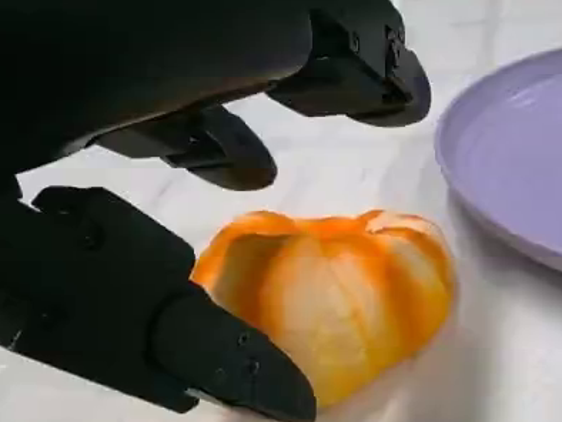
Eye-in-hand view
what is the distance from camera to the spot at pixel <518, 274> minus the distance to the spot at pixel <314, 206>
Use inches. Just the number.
-2.9

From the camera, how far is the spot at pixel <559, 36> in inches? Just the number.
15.0

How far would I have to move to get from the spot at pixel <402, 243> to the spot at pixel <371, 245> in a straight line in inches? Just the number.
0.5

